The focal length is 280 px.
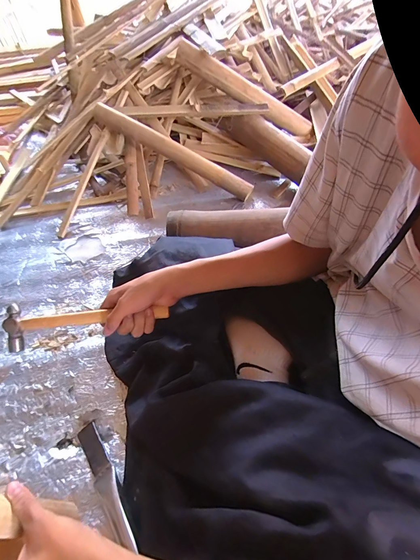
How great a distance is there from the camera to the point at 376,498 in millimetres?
284

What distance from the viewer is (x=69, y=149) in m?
0.93

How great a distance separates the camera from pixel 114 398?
0.55 meters

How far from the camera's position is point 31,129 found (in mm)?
1164

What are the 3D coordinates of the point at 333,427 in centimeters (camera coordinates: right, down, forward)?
(14.9, 17.7, 34.1)

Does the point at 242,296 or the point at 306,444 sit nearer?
the point at 306,444

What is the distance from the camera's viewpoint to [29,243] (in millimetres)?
823

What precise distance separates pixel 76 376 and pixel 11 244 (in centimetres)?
49.6

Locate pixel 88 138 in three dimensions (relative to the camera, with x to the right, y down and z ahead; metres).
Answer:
(-0.397, -0.460, 0.920)

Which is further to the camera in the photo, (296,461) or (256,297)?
(256,297)

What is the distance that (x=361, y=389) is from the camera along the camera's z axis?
13.01 inches

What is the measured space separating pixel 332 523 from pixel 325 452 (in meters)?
0.07

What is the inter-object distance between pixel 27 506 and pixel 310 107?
1257 millimetres

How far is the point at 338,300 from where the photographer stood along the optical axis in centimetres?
41.4

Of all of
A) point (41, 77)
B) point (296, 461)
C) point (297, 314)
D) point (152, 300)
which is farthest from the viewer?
point (41, 77)

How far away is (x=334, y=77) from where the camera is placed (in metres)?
1.02

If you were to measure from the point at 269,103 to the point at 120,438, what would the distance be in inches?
41.18

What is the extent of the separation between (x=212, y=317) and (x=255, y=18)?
125.3 cm

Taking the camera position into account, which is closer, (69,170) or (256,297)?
(256,297)

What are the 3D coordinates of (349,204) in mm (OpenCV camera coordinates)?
(161, -87, 327)

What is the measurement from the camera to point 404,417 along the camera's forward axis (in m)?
0.27

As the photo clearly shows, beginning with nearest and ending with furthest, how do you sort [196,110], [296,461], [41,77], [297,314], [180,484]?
[296,461]
[180,484]
[297,314]
[196,110]
[41,77]

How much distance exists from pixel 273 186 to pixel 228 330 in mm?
574
